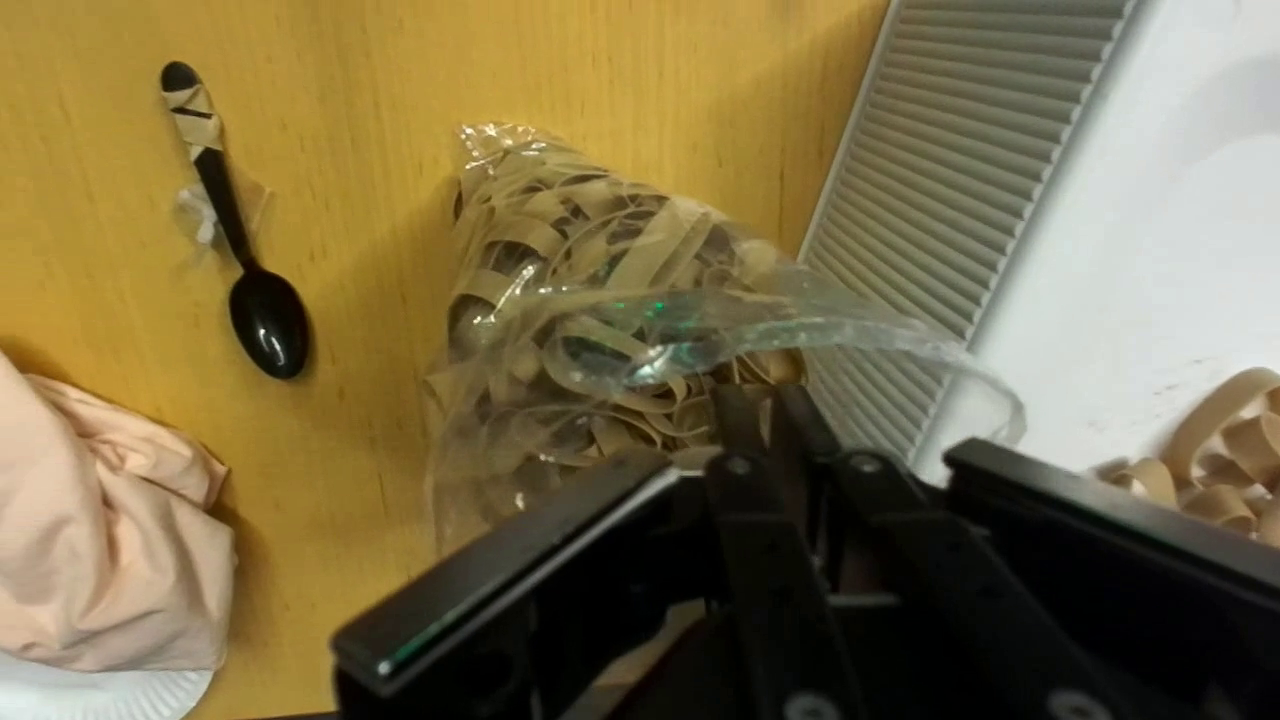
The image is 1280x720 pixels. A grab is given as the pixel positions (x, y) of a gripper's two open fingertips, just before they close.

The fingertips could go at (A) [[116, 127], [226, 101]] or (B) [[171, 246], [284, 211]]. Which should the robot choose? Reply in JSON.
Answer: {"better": "B", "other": "slips"}

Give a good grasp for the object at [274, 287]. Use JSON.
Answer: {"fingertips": [[188, 250], [274, 228]]}

